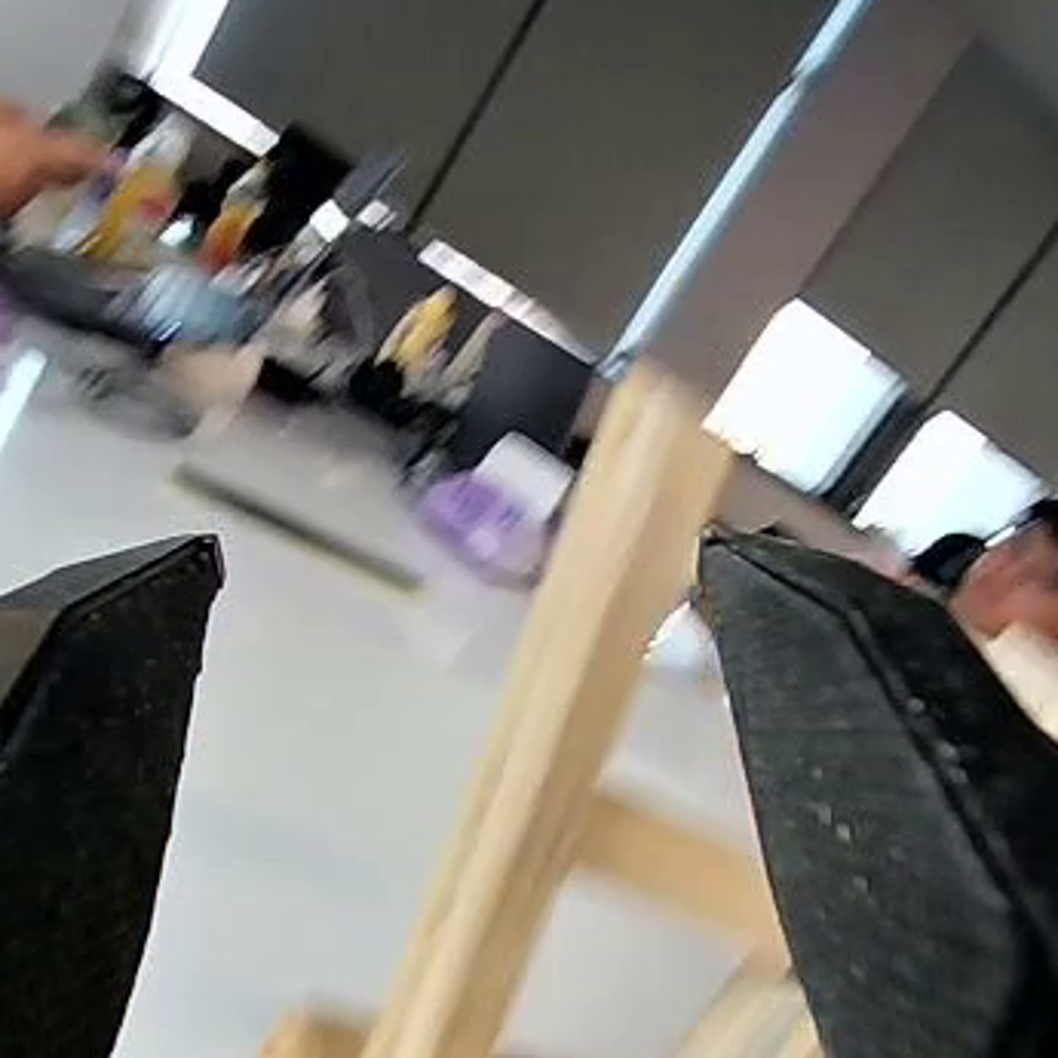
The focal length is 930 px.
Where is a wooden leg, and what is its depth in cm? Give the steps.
Pixel: (654, 476)
Opposite edges: (488, 764), (588, 803)
Size in pixels = sqrt((588 - 488)^2 + (803 - 764)^2) = 107 px
Physical size: about 2.5 cm
Depth = focal length * physical size / size in pixels = 930 * 2.5 / 107 = 21.7 cm
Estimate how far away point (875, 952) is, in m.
0.06
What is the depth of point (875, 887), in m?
0.06
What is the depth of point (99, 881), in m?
0.07
